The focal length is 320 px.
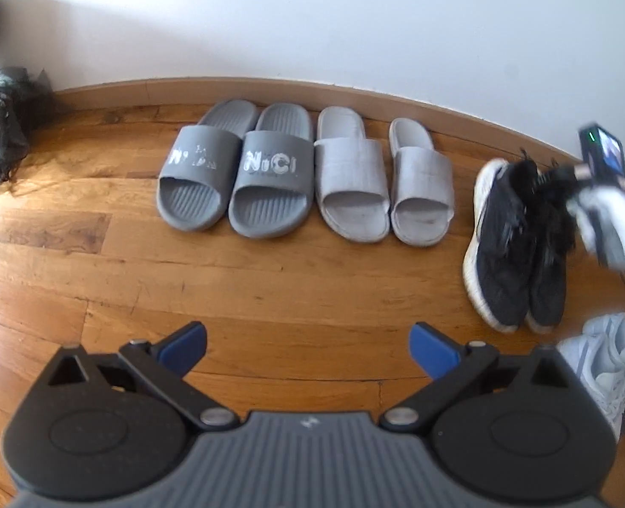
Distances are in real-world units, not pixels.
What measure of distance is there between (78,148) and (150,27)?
250mm

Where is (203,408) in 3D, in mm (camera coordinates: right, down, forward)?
(-25, 36, 63)

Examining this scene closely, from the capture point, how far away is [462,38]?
0.37m

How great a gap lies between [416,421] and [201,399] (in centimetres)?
5.0

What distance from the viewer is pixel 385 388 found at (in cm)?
34.3

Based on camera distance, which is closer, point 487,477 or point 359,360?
point 487,477

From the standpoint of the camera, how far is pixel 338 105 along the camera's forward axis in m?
0.51

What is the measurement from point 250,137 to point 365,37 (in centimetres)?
24.3

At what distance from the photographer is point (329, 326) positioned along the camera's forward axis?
0.37m

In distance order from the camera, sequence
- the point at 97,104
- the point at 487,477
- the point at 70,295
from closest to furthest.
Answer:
1. the point at 487,477
2. the point at 70,295
3. the point at 97,104

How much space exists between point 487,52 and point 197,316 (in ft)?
1.95

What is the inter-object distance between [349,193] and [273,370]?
0.25m

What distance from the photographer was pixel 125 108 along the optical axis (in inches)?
18.90

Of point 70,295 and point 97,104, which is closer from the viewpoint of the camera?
point 70,295

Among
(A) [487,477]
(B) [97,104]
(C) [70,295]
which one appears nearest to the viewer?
(A) [487,477]

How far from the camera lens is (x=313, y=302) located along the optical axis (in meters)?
0.38

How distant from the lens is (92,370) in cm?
6.7

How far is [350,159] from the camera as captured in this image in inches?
15.95

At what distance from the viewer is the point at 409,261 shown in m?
0.42

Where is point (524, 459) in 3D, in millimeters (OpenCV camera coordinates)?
(40, 39, 40)

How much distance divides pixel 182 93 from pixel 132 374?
0.55 meters

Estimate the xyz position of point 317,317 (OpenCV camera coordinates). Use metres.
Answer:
(0.006, 0.076, 0.371)

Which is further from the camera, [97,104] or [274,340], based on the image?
[97,104]
